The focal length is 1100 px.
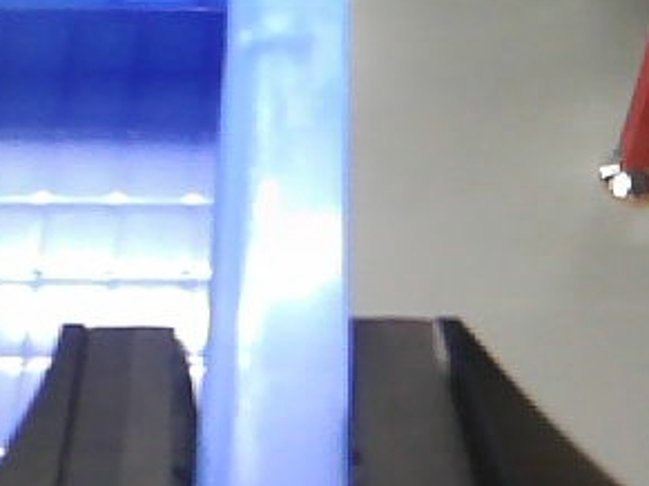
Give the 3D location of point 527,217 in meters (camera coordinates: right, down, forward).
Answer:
(0.238, -0.032, 1.325)

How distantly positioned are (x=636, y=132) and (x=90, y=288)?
107.7 centimetres

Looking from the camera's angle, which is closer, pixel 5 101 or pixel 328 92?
pixel 328 92

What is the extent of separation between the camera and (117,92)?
304 millimetres

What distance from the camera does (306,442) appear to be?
97 millimetres

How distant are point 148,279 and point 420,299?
1014mm

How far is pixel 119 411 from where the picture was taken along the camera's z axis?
9.4 centimetres

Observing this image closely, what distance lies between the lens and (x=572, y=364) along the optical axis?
1.225 m

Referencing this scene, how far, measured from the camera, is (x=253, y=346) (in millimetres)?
104

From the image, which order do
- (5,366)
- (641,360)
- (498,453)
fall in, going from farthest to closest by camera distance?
(641,360) → (5,366) → (498,453)

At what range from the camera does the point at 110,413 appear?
94 mm

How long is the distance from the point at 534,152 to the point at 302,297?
1.300 metres

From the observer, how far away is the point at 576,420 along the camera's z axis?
3.922ft

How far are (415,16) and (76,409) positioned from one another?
1.456 m

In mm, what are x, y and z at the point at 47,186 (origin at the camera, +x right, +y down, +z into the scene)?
(-75, -15, 298)

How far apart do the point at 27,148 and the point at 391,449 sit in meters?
0.222

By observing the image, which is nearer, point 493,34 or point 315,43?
point 315,43

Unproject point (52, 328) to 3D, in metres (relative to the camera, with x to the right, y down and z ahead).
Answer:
(-0.077, 0.024, 0.316)

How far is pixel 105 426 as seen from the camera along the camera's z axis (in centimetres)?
9.2

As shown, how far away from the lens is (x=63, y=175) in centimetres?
29.5

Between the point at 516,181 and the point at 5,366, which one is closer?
the point at 5,366

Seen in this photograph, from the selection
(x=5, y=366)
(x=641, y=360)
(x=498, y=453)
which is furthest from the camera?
(x=641, y=360)
